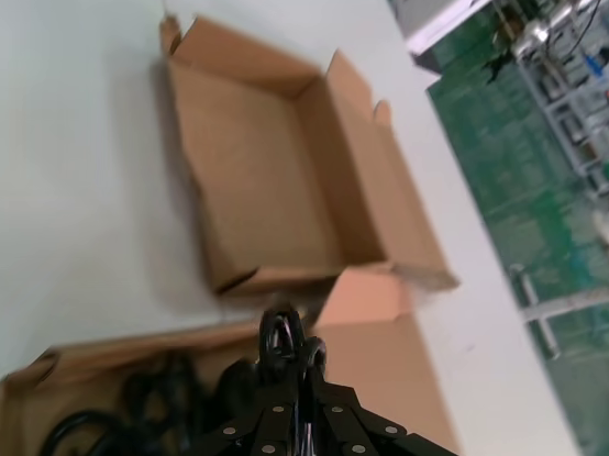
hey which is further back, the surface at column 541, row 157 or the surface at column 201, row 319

the surface at column 541, row 157

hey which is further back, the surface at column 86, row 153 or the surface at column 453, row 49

the surface at column 453, row 49

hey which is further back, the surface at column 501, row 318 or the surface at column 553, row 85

the surface at column 553, row 85

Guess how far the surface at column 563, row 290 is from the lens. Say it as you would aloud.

nine feet

